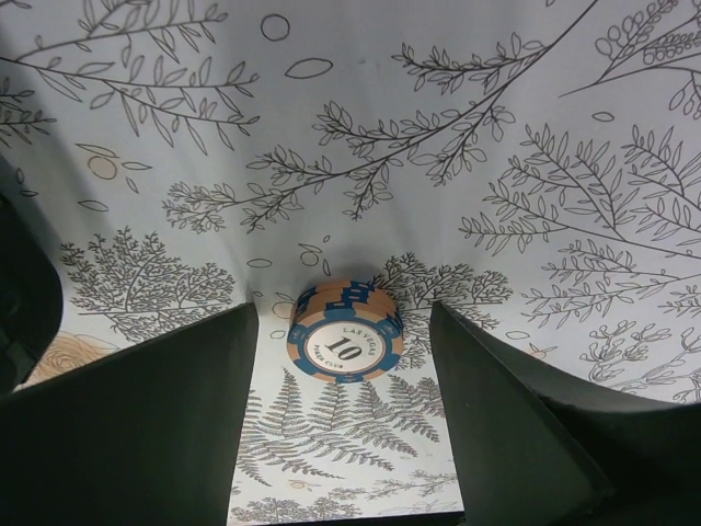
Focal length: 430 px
Find which of the point at [241, 299] and the point at [259, 93] lies farther from the camera. -> The point at [241, 299].
Please estimate how far the point at [573, 153] lies from the point at [259, 93]. I need it in m. -> Approx. 0.085 m.
How far from the camera would you say the point at [156, 363] is (m)? -> Approx. 0.090 m.
In this photo, does the point at [573, 153] lie less than 0.08 m from the point the shot was taken from? Reply YES or NO. -> NO.
Is the point at [148, 457] less than 0.038 m from the camera? Reply YES or NO. -> NO.
